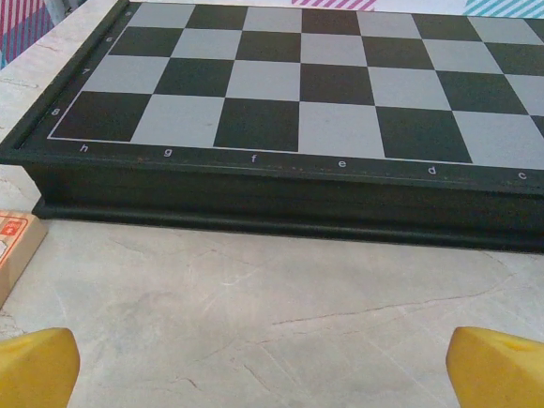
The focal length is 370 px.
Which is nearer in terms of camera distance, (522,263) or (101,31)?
(522,263)

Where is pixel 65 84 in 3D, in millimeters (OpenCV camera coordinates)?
(-115, -66, 200)

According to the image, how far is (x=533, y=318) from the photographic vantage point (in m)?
0.16

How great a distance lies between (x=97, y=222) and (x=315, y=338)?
125mm

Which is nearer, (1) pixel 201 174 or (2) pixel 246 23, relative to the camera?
(1) pixel 201 174

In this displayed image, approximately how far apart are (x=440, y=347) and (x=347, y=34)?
19.7cm

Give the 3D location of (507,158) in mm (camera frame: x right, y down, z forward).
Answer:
(109, -21, 172)

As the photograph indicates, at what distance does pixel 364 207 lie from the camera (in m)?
0.18

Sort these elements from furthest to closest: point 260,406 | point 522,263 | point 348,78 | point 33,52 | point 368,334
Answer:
point 33,52 → point 348,78 → point 522,263 → point 368,334 → point 260,406

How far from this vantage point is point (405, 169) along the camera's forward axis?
6.50 inches

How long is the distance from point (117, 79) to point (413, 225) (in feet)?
0.58

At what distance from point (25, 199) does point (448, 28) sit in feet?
0.95

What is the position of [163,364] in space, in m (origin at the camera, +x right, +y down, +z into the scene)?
(-0.044, 0.065, 0.145)

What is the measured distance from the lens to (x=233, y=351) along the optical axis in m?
0.15

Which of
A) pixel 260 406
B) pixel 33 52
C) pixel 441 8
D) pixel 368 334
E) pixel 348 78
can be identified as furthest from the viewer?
pixel 441 8

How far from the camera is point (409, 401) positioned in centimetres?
14.0

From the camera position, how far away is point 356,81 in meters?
0.21

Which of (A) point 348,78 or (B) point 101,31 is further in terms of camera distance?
(B) point 101,31

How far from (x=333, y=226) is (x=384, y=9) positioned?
12.21 inches

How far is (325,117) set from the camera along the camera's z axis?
188 mm

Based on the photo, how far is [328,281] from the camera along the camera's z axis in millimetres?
173

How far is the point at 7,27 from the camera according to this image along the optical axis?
356 mm

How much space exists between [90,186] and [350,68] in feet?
0.52
